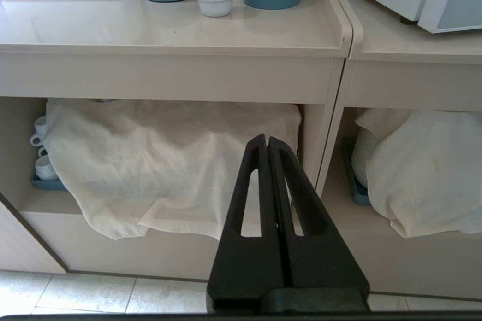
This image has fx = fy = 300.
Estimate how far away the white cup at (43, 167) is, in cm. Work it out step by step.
True size ≈ 6.9 cm
Edges: (39, 158), (49, 180)
Size in pixels = √((49 − 39)² + (180 − 158)²) = 24 px
Depth = focal length × true size / size in pixels = 300 × 6.9 / 24 = 86.2 cm
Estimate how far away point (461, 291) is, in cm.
97.0
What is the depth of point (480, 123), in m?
0.640
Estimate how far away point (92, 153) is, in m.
0.799
